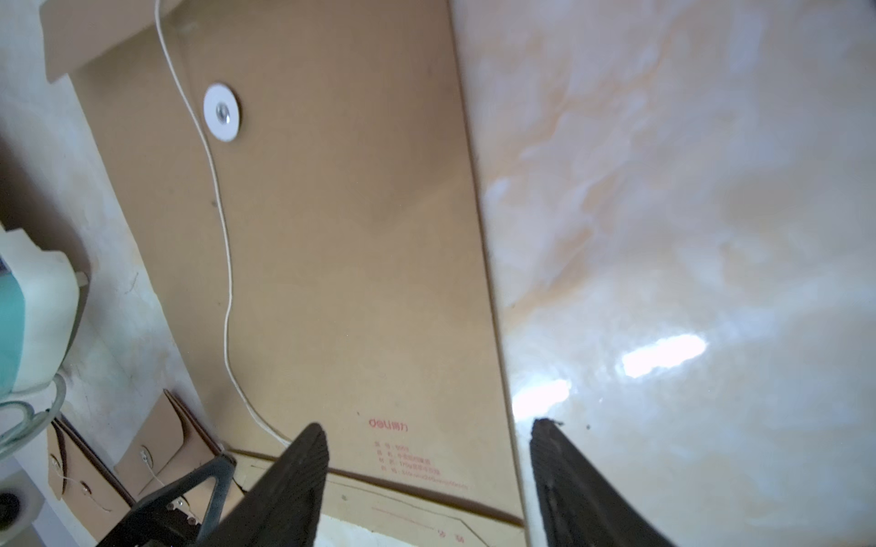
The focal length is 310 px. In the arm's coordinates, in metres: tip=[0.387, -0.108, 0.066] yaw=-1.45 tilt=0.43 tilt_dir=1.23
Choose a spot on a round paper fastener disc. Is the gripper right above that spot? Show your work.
Round paper fastener disc: at (220, 101)
Spot straight below the gripper: (470, 353)
Gap right in the picture ≈ -0.129 m
Gap up in the picture ≈ 0.104 m
Picture right, in the arm's axes = (cos(yaw), sin(yaw)) = (cos(-1.45), sin(-1.45)) = (0.121, -0.993)
Picture up, in the arm's axes = (-sin(yaw), cos(yaw)) = (0.993, 0.121)
Move = gap right * picture right + gap up * picture up = -0.129 * (0.121, -0.993) + 0.104 * (0.993, 0.121) = (0.088, 0.141) m
Goal = tip + move = (0.387, -0.108) + (0.088, 0.141) = (0.475, 0.033) m
Distance to move = sqrt(0.088^2 + 0.141^2) = 0.166 m
Lined up (within 0.02 m)? 0.166 >= 0.02, so no
